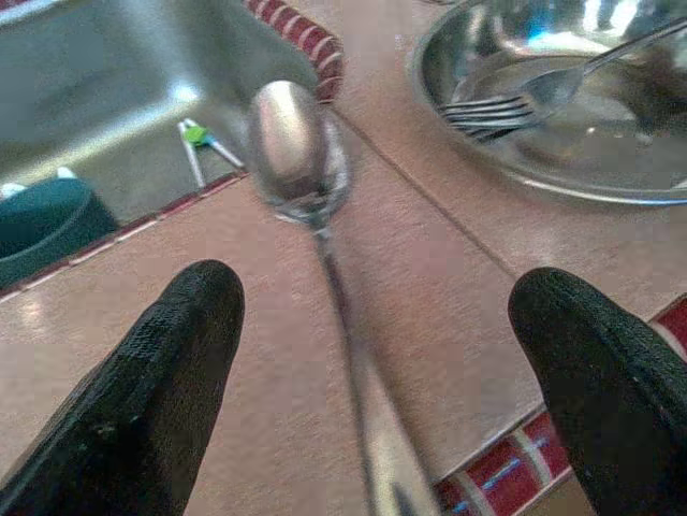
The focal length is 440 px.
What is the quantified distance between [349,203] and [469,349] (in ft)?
0.239

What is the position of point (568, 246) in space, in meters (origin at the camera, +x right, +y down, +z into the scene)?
(0.076, -0.003, 0.146)

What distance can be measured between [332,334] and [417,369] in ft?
0.096

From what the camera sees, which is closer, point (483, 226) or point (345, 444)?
point (345, 444)

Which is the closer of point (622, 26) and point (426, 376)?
point (426, 376)

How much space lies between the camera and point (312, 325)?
0.473ft

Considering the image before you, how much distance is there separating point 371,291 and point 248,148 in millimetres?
81

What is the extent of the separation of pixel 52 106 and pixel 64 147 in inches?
1.66

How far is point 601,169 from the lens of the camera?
16.6cm

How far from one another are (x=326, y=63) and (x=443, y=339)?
0.170 metres

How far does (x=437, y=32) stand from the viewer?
18.3 cm

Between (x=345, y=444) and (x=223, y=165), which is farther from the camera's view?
(x=223, y=165)

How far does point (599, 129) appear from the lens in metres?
0.178

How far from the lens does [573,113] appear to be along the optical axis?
18.3 centimetres

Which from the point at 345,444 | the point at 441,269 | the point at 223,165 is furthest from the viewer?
the point at 223,165

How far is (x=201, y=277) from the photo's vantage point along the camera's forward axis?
0.288ft

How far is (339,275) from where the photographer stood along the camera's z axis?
153 millimetres

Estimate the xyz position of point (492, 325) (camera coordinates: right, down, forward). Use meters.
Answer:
(0.046, 0.022, 0.136)

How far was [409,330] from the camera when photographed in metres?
0.138

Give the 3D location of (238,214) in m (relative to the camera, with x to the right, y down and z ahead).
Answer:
(-0.044, -0.017, 0.177)

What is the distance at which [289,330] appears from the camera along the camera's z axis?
14.4 cm

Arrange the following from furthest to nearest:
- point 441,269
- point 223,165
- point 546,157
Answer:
point 223,165 > point 546,157 > point 441,269

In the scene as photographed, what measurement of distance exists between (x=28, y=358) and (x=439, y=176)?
16.6 centimetres
